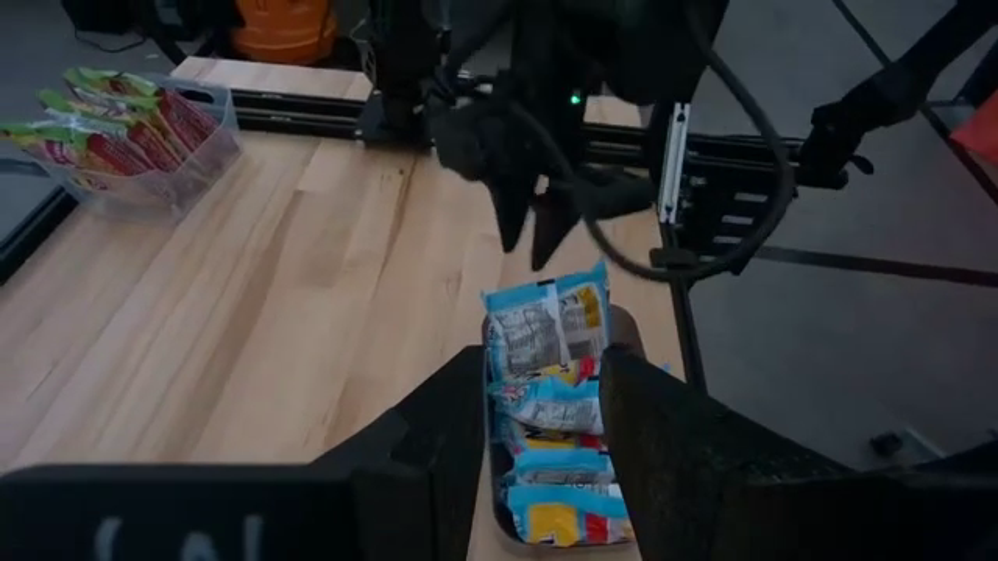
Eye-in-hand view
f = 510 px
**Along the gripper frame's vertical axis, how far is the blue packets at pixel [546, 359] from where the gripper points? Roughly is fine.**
16 cm down

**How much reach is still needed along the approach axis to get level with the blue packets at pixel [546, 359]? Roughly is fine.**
Around 31 cm

